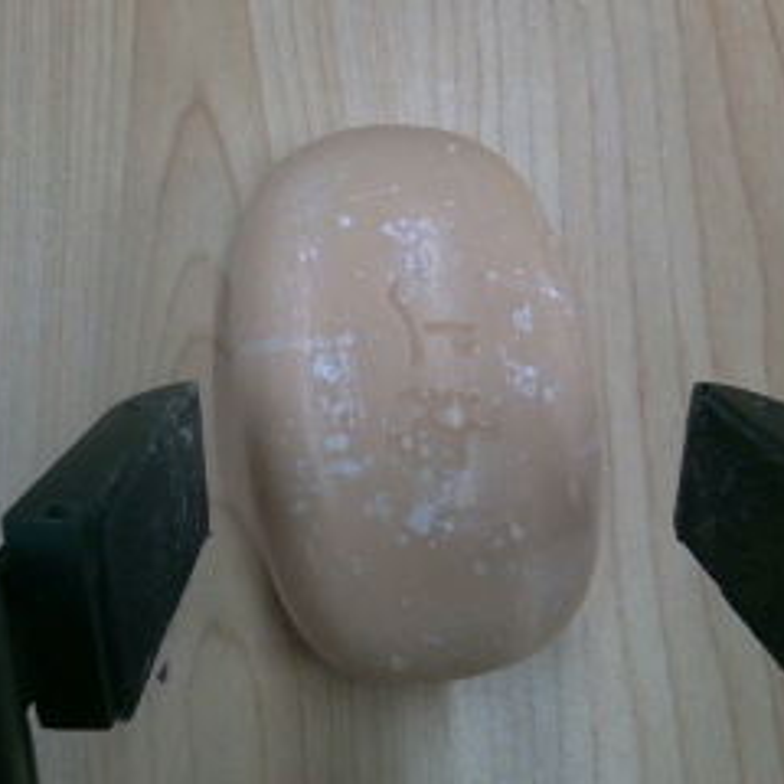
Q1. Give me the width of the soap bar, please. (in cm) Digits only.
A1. 5.5

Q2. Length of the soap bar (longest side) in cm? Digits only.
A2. 8.7

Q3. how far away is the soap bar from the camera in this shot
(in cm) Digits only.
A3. 10.4

